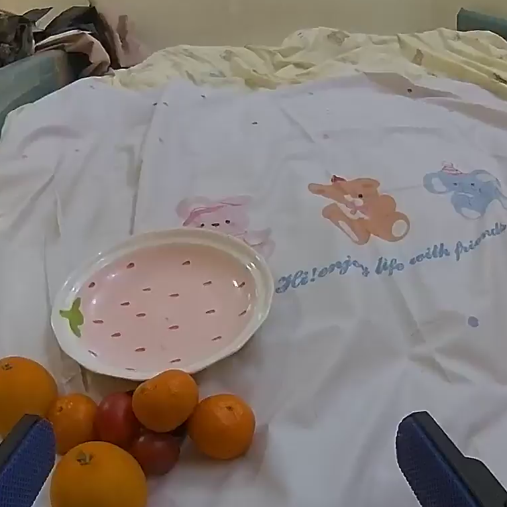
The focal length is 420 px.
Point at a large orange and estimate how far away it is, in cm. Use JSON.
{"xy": [96, 484], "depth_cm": 20.7}
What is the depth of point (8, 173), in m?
0.54
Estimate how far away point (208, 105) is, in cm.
73.5
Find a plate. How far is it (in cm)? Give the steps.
Location: (178, 296)
Edge pixels: (51, 318), (272, 289)
Span in pixels = √((272 − 51)² + (318 − 289)²) = 223 px
Real span ≈ 19.7 cm
Distance = focal length × real span ÷ span in pixels = 420 × 19.7 ÷ 223 = 37.1 cm
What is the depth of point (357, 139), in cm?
57.8
